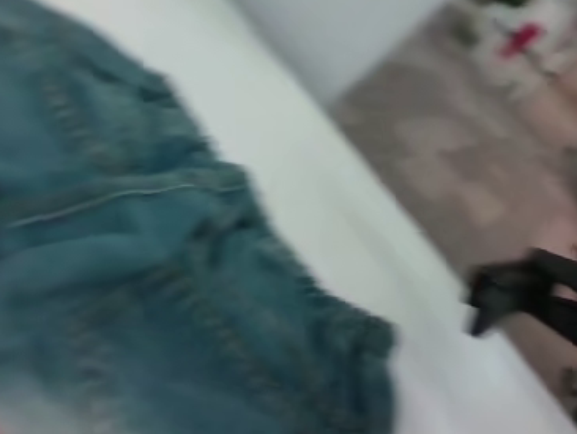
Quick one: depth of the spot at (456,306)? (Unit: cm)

Depth: 82.5 centimeters.

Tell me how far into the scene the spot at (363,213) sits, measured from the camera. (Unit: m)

0.799 meters.

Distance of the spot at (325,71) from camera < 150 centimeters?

yes

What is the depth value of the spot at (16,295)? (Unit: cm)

Looks like 34.3 centimeters.

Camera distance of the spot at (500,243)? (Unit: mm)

Roughly 3407 millimeters.

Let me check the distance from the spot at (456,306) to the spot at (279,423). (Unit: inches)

Close to 15.6 inches.

